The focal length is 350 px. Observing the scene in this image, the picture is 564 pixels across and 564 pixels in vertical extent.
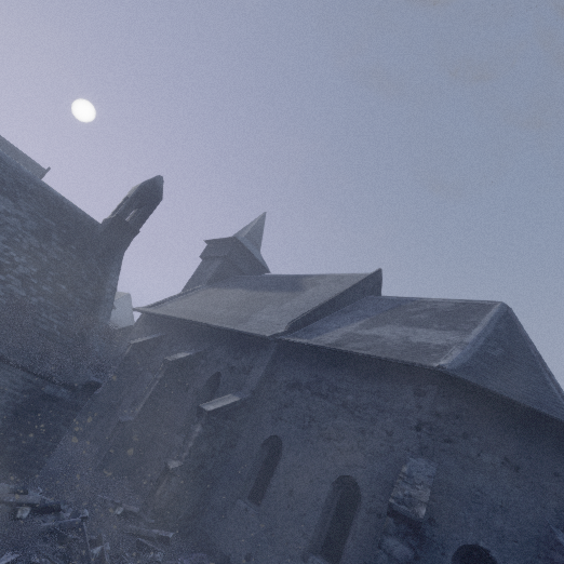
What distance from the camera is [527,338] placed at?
10.8 meters

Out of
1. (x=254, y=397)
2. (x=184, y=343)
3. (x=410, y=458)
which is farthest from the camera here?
(x=184, y=343)

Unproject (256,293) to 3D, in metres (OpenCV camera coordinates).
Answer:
(-1.45, 0.72, 20.07)

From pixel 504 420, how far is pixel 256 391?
296 inches

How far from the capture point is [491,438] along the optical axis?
815 centimetres

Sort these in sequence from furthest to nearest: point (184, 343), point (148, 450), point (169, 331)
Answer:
point (169, 331), point (184, 343), point (148, 450)

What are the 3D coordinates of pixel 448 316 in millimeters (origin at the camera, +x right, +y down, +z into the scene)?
(6011, 1258, 12290)

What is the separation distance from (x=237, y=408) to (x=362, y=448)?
4643mm

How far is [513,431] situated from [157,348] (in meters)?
16.1

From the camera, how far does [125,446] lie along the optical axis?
1349 cm

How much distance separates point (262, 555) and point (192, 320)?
10310 mm

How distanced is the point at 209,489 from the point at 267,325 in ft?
20.1

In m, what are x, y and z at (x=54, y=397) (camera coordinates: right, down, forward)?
(-6.54, 3.34, 10.01)

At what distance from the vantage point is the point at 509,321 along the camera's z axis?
11535 millimetres

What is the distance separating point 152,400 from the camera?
1420cm

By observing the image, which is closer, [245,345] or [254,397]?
[254,397]

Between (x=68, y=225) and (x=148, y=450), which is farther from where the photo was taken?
(x=68, y=225)

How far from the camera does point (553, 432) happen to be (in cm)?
815

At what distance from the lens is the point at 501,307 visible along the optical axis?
12.2 m

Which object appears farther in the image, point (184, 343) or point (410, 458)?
point (184, 343)

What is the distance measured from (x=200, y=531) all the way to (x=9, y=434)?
241 inches

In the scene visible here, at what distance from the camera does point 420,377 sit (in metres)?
9.13

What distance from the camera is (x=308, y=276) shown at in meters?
21.0
